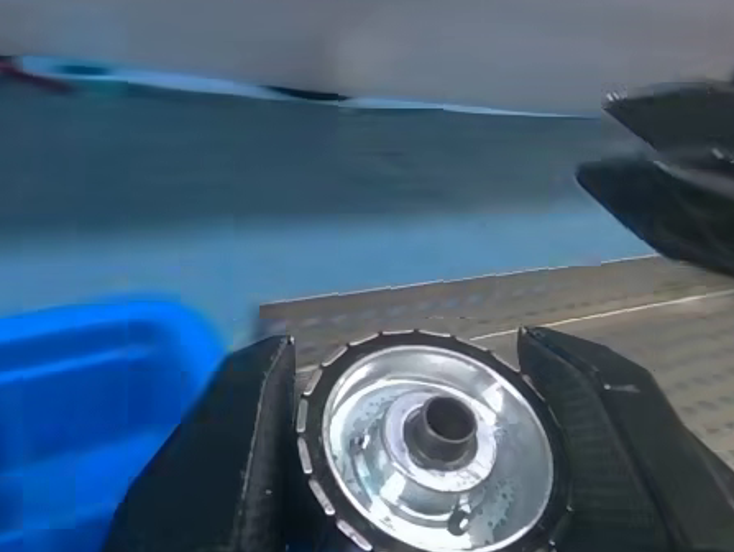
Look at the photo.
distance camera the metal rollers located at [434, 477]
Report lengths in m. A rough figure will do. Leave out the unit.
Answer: 0.08
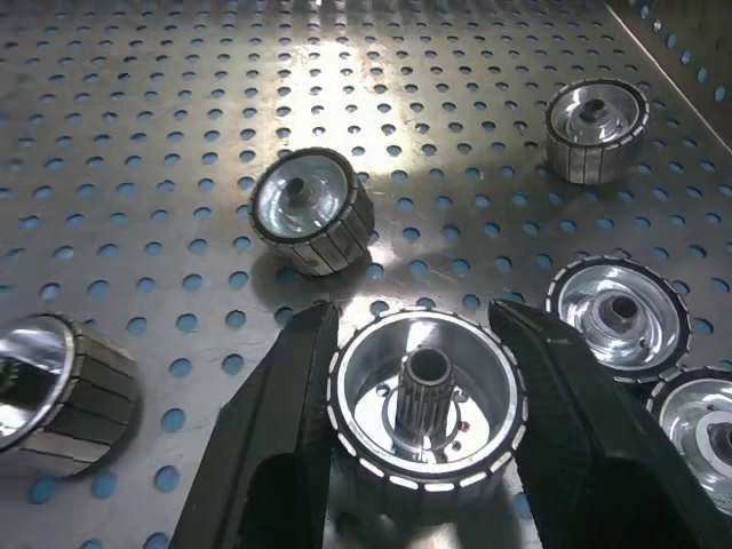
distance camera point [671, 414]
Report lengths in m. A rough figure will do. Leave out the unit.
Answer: 0.10
